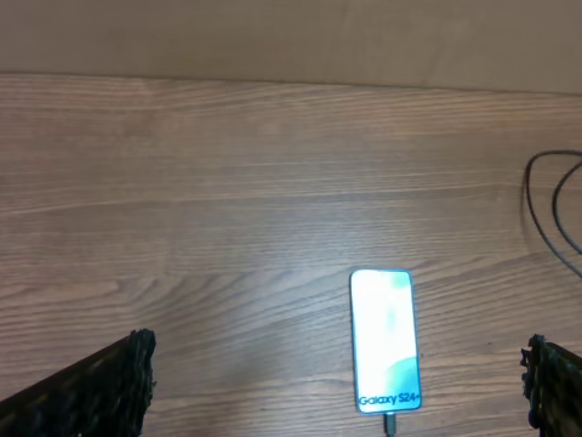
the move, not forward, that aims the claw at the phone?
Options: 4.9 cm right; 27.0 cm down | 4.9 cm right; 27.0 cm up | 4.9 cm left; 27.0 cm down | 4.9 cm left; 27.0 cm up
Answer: 4.9 cm right; 27.0 cm down
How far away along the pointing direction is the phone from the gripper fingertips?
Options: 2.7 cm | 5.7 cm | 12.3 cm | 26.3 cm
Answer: 26.3 cm
